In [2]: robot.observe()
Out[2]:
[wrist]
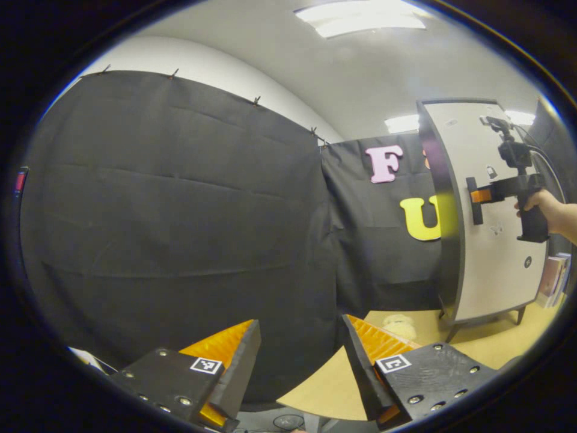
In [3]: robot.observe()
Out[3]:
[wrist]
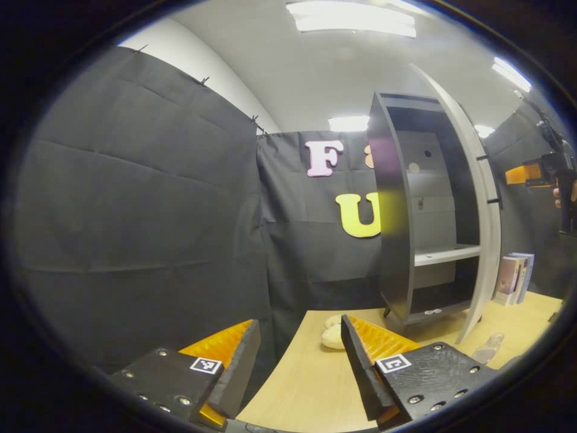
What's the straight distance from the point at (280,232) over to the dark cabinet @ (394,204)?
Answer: 741 mm.
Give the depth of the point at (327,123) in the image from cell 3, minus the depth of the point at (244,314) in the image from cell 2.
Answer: 2228 mm.
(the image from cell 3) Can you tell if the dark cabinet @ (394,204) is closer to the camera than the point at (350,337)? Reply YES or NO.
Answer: NO.
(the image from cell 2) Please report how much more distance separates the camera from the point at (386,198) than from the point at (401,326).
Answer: 699 mm.
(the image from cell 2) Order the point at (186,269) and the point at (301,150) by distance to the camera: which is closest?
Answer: The point at (186,269).
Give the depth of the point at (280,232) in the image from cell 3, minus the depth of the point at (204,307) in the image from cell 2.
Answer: 572 mm.
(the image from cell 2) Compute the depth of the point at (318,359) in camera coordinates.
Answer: 906 mm.
